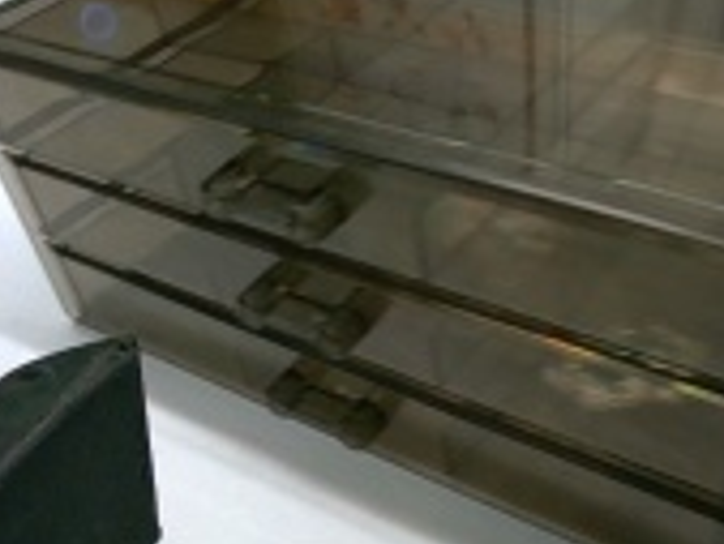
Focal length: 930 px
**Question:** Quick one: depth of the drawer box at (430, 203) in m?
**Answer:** 0.19 metres

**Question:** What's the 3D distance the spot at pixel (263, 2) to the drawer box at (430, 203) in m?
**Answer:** 0.18 metres

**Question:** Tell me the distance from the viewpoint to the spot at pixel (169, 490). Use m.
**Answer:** 0.26 metres

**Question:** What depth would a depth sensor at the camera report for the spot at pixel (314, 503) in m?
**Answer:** 0.25 metres

